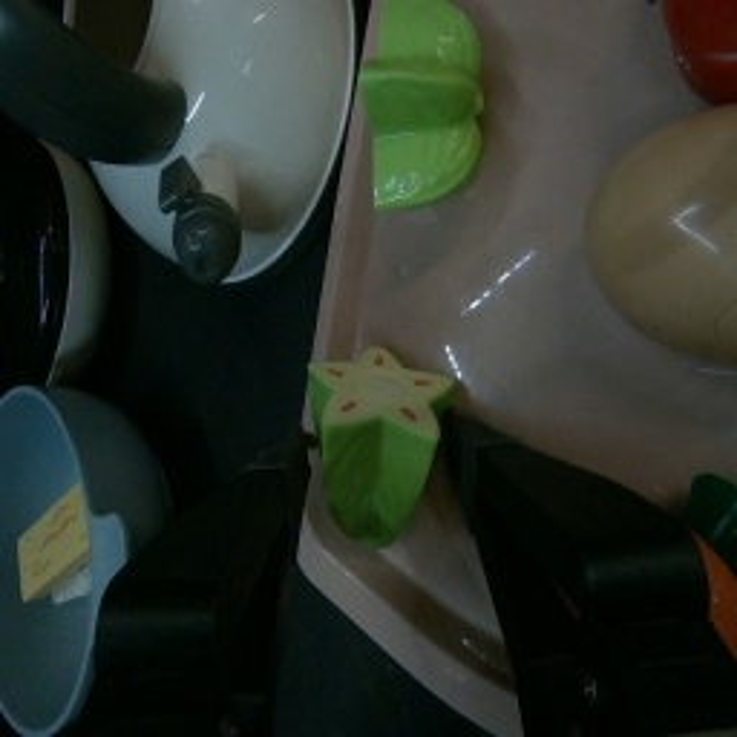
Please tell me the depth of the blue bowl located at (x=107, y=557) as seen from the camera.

174 millimeters

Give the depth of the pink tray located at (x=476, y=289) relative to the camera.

156 millimeters

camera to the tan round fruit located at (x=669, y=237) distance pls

97 millimeters

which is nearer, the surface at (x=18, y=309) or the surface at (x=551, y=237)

the surface at (x=551, y=237)

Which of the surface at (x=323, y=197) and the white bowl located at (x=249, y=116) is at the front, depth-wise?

the white bowl located at (x=249, y=116)

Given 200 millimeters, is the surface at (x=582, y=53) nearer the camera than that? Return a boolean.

true

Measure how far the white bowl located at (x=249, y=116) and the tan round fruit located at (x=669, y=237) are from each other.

126 millimeters

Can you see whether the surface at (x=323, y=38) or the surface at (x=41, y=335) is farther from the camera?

the surface at (x=41, y=335)

